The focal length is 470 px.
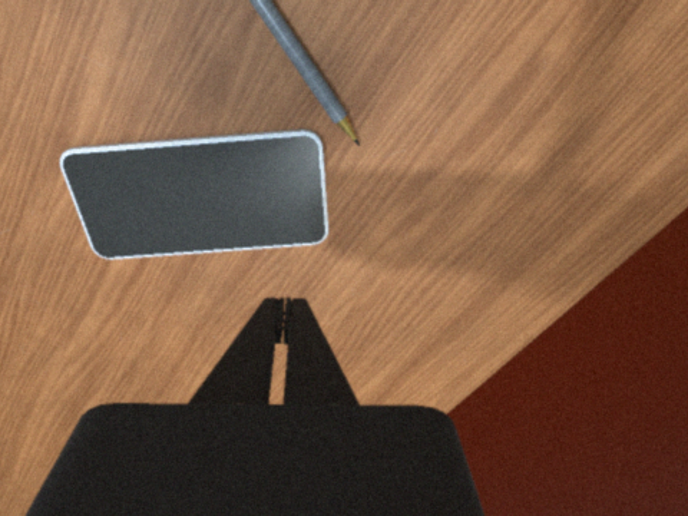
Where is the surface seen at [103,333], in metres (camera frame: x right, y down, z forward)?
(-0.182, 0.057, 0.346)

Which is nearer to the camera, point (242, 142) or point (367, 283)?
point (242, 142)

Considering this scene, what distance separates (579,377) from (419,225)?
1271mm

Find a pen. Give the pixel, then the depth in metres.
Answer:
(303, 63), 0.248 metres

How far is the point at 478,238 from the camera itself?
32.2cm

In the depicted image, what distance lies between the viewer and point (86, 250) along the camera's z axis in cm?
30.8

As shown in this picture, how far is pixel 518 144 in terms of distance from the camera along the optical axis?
0.949ft

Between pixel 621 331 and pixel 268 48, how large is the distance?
4.348 ft

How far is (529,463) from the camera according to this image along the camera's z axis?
156.6cm

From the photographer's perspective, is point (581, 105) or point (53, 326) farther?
point (53, 326)

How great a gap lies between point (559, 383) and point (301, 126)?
52.91 inches

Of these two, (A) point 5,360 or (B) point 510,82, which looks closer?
(B) point 510,82

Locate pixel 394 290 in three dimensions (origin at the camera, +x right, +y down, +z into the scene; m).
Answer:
(0.036, 0.023, 0.341)

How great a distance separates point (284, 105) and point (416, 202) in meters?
0.103

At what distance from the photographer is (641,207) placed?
1.042 ft

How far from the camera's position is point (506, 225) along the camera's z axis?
0.319m

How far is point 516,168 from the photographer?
0.976 ft

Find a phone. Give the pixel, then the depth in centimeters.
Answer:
(199, 194), 28.4 centimeters

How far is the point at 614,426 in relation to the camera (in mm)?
1487
